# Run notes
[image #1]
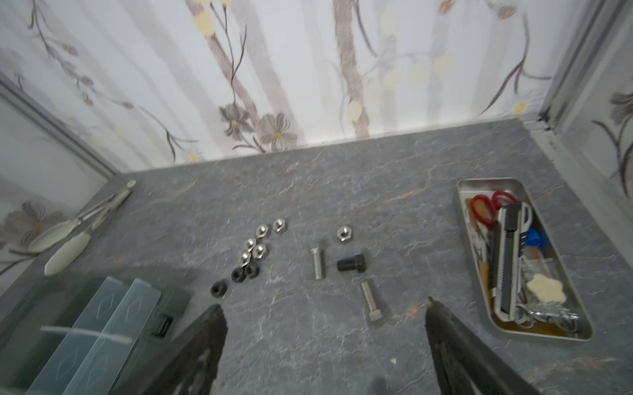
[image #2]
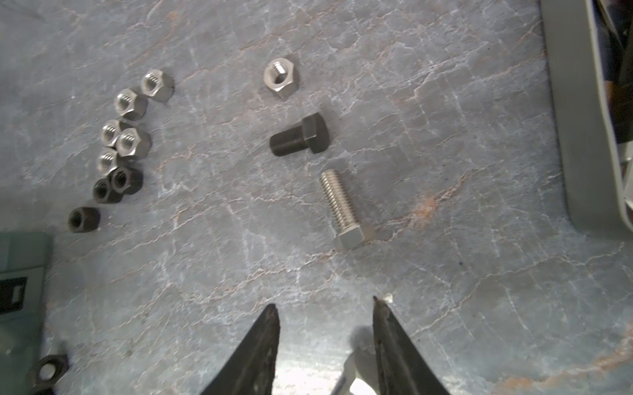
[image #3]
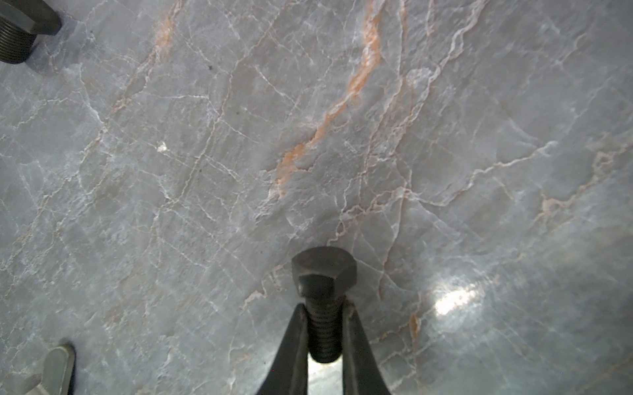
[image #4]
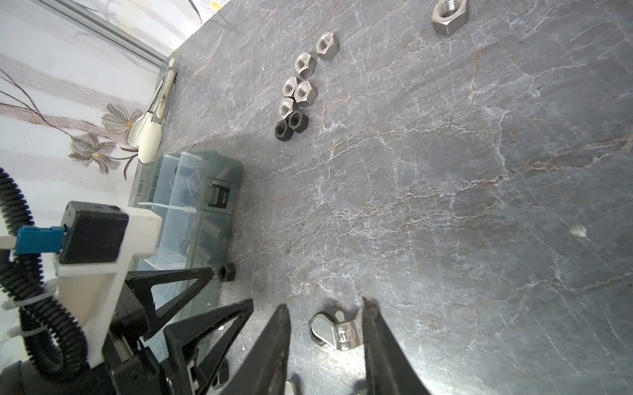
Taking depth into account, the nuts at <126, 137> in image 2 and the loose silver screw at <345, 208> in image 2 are 0.206 m apart.
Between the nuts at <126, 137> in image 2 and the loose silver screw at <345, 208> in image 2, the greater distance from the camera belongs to the nuts.
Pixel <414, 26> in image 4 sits 0.201 m from the camera.
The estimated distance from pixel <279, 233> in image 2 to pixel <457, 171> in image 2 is 0.127 m.
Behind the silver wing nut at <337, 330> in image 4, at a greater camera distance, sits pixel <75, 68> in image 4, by 0.383 m.
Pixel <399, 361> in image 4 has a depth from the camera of 0.065 m.
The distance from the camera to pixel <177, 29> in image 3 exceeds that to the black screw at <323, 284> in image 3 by 0.042 m.
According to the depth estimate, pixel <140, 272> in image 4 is 0.212 m from the camera.
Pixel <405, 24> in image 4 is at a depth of 0.207 m.
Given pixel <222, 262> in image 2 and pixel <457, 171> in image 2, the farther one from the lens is pixel <222, 262> in image 2.
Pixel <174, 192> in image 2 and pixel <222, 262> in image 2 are 0.075 m apart.
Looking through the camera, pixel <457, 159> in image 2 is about 0.143 m away.
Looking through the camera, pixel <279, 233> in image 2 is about 0.166 m away.
